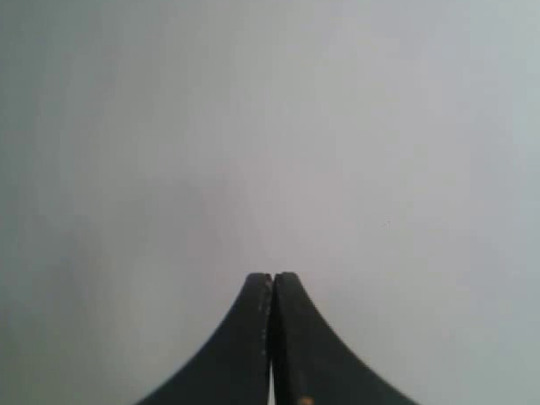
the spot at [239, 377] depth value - 7.1 centimeters
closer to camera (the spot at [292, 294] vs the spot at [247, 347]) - the spot at [247, 347]
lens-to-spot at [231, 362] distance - 7.5 centimeters
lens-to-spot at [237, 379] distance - 7.0 centimeters
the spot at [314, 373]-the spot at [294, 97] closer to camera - the spot at [314, 373]
